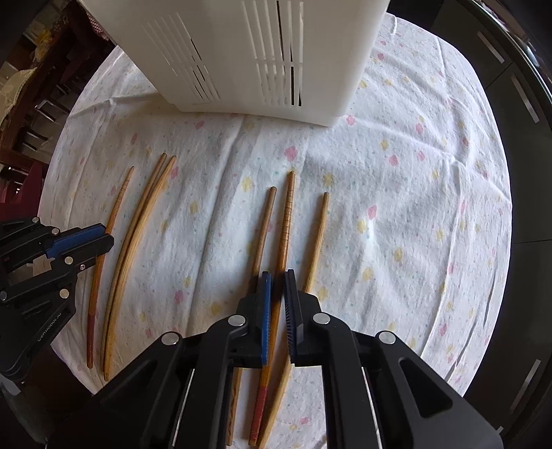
Who's closer to the camera, the spot at 160,284 or the spot at 213,63? Reply in plain English.
Of the spot at 160,284 and the spot at 213,63, nearest the camera position is the spot at 213,63.
The spot at 422,117 is how far from the camera? No need to be exact. Reply in plain English.
The spot at 422,117 lies at roughly 129 millimeters from the camera.
Based on this photo, what's the distance between the spot at 312,253 and the spot at 160,284? No need to be exact. Reply in plain English.
A string stretched from the spot at 312,253 to the spot at 160,284 would measure 109 millimeters.
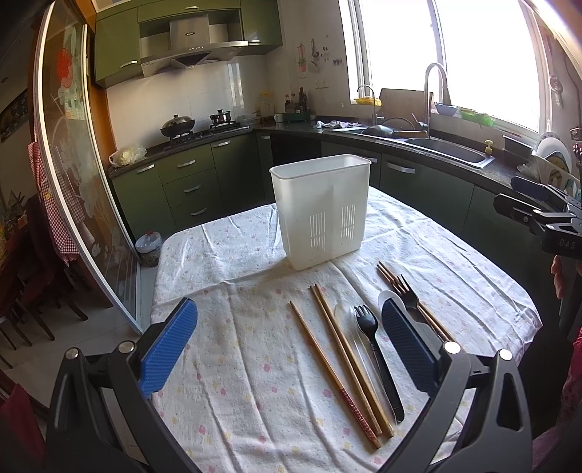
Who's closer to the camera, the spot at 115,174 or the spot at 427,282? Reply in plain English.
Of the spot at 115,174 and the spot at 427,282, nearest the camera position is the spot at 427,282.
The spot at 454,207 is how far from the camera? No need to be exact. Reply in plain English.
The spot at 454,207 lies at roughly 601 millimeters from the camera.
Based on this photo, what's the distance between the spot at 316,60 and the spot at 280,213? No need to be exact. Reply in plain English.
A string stretched from the spot at 316,60 to the spot at 280,213 would measure 1884 millimeters.
